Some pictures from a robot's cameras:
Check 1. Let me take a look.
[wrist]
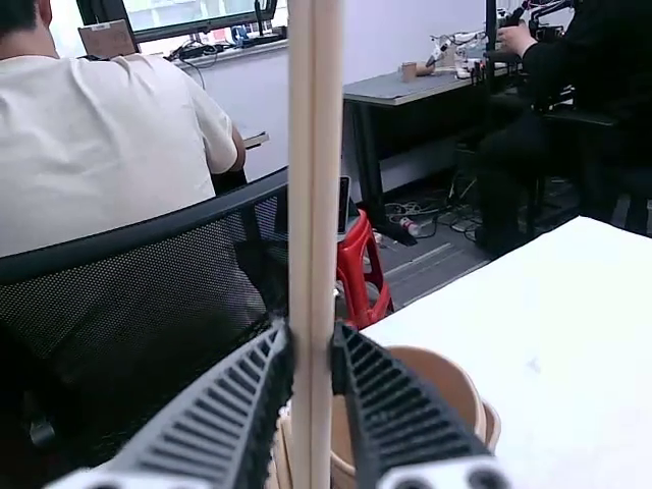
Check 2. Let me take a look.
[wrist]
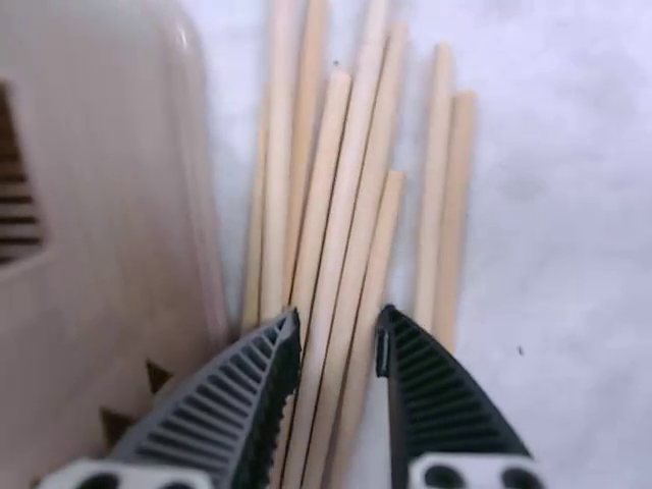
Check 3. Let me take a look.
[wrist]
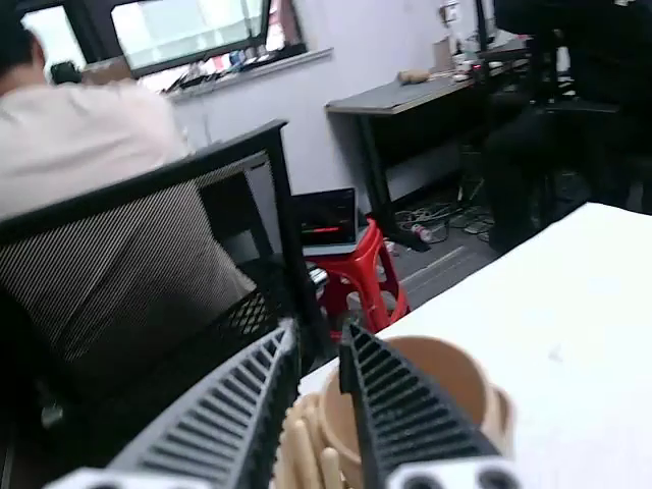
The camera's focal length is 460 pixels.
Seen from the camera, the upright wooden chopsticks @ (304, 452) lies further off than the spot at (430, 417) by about 10.2 centimetres.
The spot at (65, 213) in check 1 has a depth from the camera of 57.1 centimetres.
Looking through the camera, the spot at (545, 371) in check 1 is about 41.9 centimetres away.
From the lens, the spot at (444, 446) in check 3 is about 8.2 centimetres away.
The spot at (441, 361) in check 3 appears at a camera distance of 22.1 centimetres.
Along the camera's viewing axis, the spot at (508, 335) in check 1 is 46.1 centimetres out.
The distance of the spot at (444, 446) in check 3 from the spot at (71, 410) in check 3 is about 68.8 centimetres.
